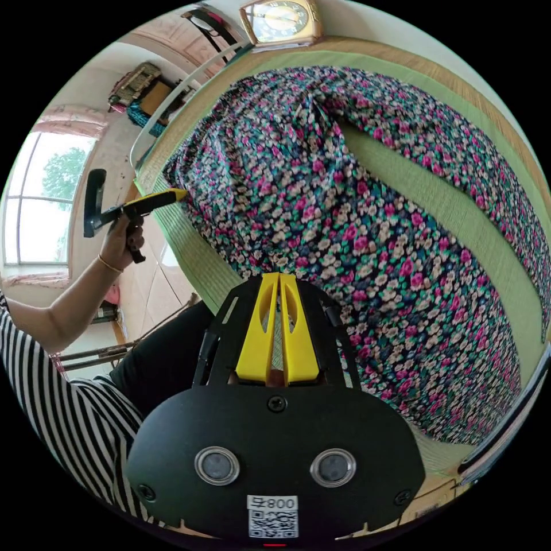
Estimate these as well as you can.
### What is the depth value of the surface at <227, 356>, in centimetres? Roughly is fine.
6 cm

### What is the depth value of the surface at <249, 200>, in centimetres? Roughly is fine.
18 cm

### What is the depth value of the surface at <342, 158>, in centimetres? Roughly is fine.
13 cm

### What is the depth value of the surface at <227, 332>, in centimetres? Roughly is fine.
7 cm

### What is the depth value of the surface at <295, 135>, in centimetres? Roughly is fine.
14 cm

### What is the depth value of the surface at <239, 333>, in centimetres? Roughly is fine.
7 cm

